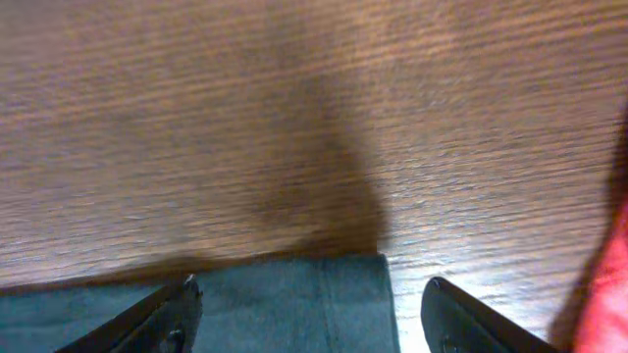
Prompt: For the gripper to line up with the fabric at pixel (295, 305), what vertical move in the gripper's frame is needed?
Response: 17 mm down

